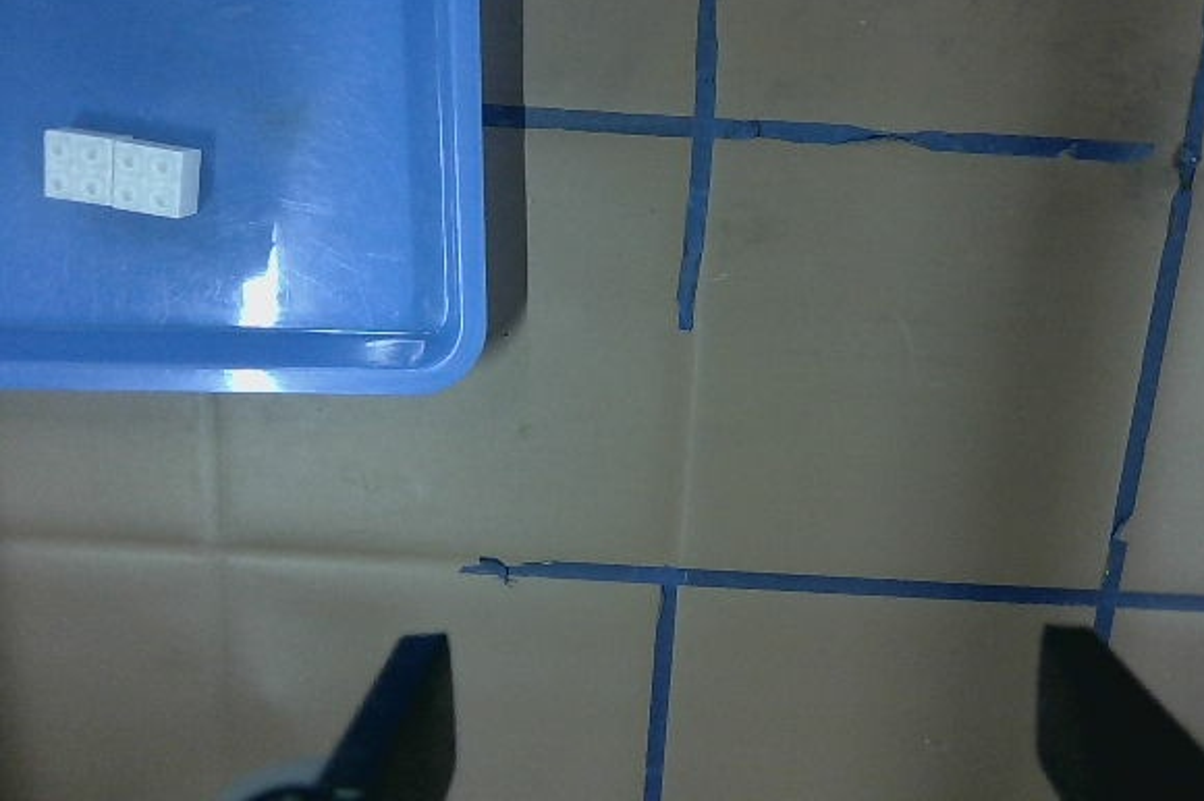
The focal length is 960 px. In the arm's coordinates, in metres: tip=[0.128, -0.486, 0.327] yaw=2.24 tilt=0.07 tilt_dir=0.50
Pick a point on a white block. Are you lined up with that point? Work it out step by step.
White block: pixel (79, 162)
Where the gripper would land: (702, 309)
Gap right in the picture ≈ -0.293 m
Gap up in the picture ≈ 0.079 m
Picture right, in the arm's axes = (cos(yaw), sin(yaw)) = (cos(2.24), sin(2.24)) = (-0.620, 0.784)
Picture up, in the arm's axes = (-sin(yaw), cos(yaw)) = (-0.784, -0.620)
Move = gap right × picture right + gap up × picture up = -0.293 × (-0.620, 0.784) + 0.079 × (-0.784, -0.620) = (0.120, -0.279) m
New position = tip + move = (0.128, -0.486) + (0.120, -0.279) = (0.248, -0.765) m
Length of the move = √(0.120² + (-0.279)²) = 0.304 m
Lined up (within 0.02 m)? 0.304 ≥ 0.02, so no
